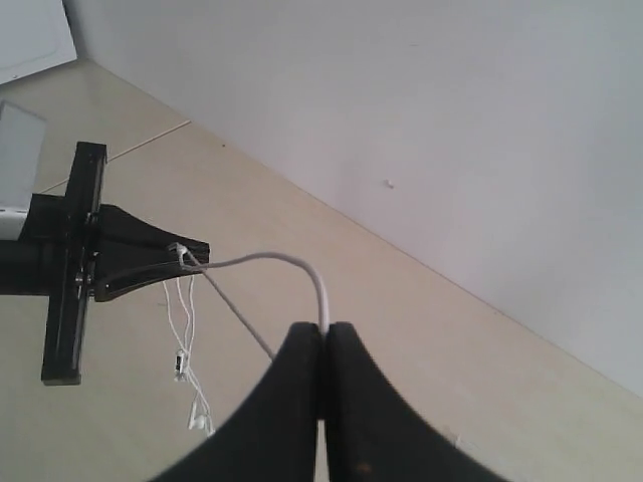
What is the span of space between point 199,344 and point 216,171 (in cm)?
39.3

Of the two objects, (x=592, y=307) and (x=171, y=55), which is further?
(x=171, y=55)

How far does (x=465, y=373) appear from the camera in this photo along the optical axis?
72.1 cm

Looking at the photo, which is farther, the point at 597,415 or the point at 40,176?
the point at 40,176

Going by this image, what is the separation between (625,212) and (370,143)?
0.36 metres

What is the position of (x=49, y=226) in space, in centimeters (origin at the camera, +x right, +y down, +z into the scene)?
(-17.1, 0.3, 31.6)

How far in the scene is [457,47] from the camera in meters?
0.60

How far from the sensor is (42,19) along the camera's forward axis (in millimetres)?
1129

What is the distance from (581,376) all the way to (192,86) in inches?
34.39

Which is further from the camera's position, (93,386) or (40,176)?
(40,176)

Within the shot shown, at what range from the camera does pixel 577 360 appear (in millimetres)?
750

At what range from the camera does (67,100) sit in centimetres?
113.7

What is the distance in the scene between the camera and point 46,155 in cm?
99.8

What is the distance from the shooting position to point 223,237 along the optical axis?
0.87 m

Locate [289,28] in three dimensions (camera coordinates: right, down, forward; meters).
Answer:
(-0.046, -0.297, 0.765)

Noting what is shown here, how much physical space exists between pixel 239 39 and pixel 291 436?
865 millimetres

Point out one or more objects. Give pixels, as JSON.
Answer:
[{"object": "cable", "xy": [267, 254]}]

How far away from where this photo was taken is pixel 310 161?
90.9cm
